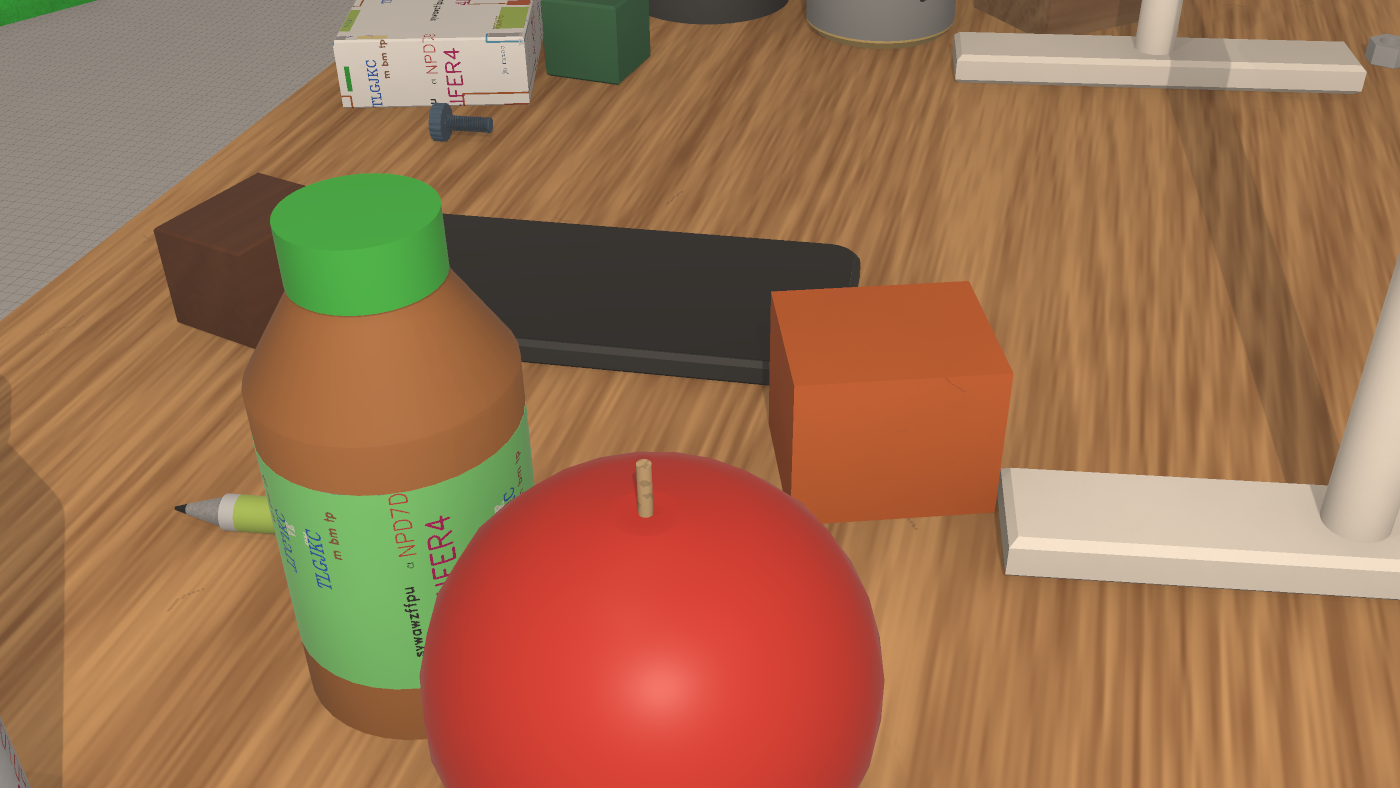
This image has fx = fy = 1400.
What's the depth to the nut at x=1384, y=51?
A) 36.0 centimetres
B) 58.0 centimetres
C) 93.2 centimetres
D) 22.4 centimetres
B) 58.0 centimetres
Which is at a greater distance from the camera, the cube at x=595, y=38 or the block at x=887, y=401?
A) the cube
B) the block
A) the cube
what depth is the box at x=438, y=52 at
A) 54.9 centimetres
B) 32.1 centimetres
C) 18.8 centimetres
A) 54.9 centimetres
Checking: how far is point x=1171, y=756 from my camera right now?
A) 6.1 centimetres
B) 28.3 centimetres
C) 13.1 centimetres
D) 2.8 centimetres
B) 28.3 centimetres
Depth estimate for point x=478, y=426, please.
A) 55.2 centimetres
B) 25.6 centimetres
B) 25.6 centimetres
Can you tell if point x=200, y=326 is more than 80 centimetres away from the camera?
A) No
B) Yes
A) No
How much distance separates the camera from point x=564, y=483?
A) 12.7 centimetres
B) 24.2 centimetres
B) 24.2 centimetres
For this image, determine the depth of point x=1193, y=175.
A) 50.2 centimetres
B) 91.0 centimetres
A) 50.2 centimetres
